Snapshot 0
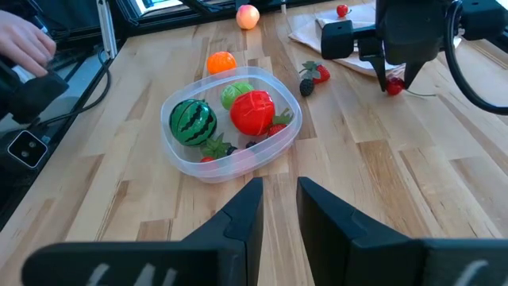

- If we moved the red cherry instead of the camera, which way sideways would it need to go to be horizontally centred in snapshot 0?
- Left
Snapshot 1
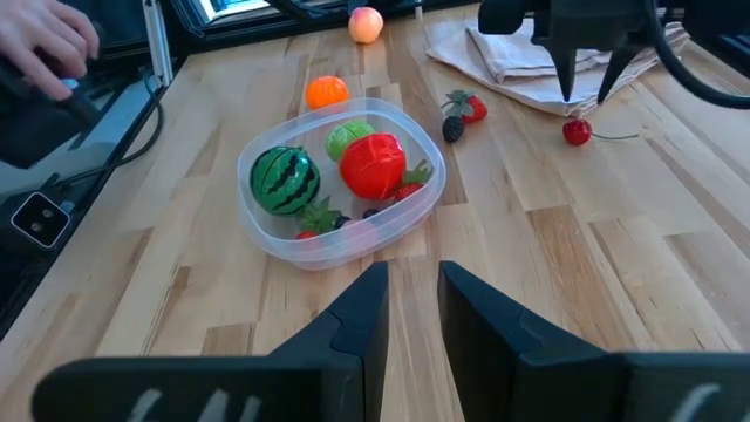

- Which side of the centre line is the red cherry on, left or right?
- Right
